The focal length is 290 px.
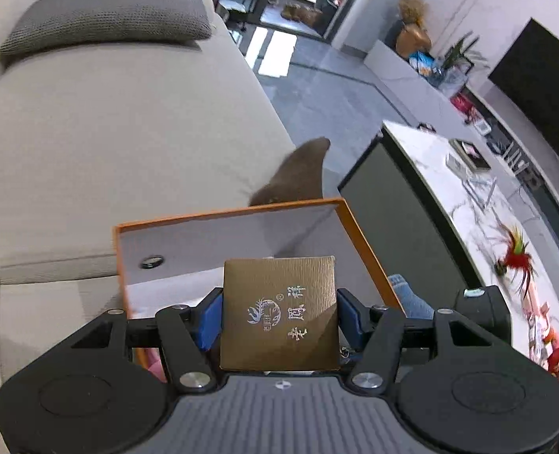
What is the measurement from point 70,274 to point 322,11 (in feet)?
10.846

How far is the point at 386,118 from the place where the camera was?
6.344 feet

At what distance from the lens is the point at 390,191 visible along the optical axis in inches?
34.25

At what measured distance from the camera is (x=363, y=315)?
0.329 feet

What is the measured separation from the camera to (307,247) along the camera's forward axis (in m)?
0.340

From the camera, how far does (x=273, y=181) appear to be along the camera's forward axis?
17.89 inches

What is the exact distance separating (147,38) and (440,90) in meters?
2.342

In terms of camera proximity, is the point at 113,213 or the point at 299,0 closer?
the point at 113,213

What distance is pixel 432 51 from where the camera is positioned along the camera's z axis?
2052 mm

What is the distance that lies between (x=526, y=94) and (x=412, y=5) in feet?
4.226

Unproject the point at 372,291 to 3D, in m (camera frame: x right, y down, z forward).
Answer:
(0.094, 0.065, 0.286)

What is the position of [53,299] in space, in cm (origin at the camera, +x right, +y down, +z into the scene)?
(-23.3, 7.5, 23.3)

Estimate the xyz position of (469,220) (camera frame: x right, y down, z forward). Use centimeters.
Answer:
(54.3, -1.8, 72.4)

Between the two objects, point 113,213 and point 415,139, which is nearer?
point 113,213

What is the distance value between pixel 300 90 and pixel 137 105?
145.1 cm

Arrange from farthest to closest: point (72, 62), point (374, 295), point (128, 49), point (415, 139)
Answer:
point (415, 139)
point (128, 49)
point (72, 62)
point (374, 295)

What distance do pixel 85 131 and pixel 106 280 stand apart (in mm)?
243

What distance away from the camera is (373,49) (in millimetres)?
2377

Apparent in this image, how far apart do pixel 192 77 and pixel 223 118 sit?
0.463 ft

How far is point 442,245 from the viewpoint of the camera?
28.20 inches

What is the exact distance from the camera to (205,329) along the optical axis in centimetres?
9.7

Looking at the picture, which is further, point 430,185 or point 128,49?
point 430,185

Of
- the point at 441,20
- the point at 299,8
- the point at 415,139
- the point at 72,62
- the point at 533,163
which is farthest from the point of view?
the point at 299,8
